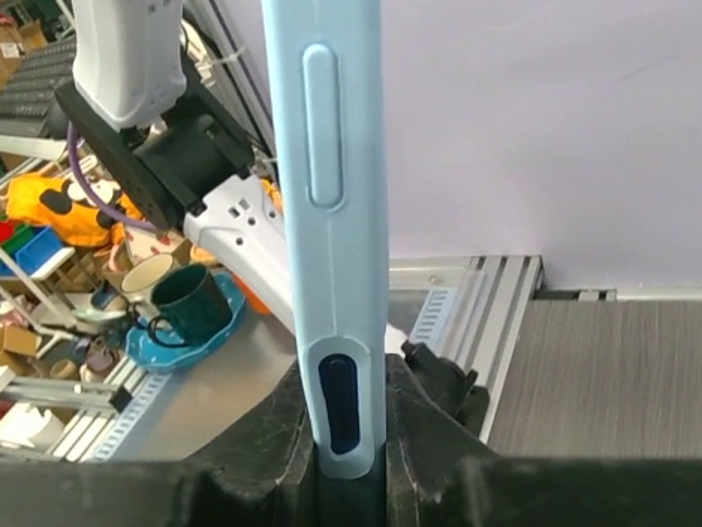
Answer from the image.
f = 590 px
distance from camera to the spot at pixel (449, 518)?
4.3 centimetres
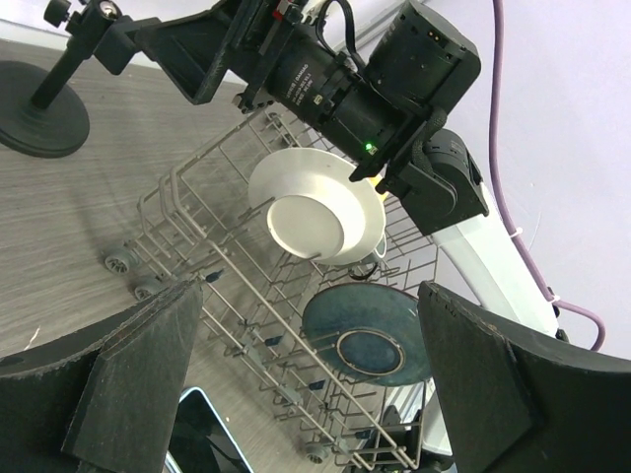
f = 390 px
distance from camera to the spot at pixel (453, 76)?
26.6 centimetres
